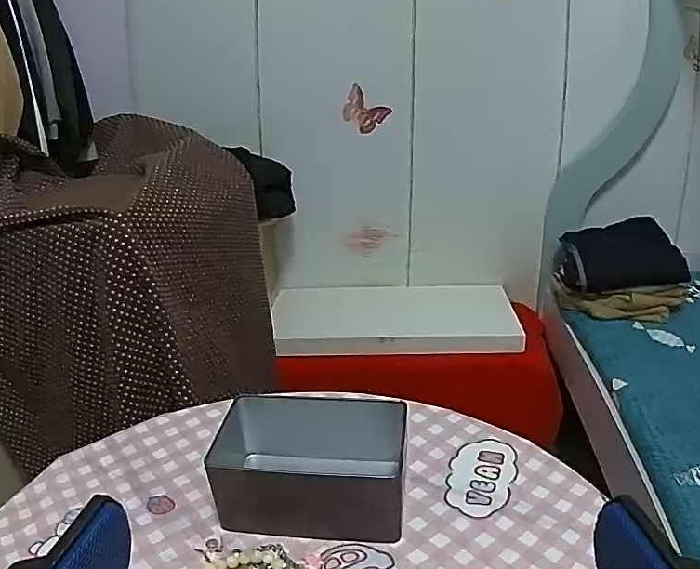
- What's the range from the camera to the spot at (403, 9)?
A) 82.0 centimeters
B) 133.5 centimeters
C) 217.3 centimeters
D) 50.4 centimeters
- B
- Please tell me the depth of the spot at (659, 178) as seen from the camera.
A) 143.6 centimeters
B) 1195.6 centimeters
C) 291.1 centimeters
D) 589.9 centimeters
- A
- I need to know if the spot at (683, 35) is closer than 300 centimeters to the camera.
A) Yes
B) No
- A
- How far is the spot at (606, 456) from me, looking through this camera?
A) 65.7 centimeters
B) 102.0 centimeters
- B
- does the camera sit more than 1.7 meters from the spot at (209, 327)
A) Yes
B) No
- B
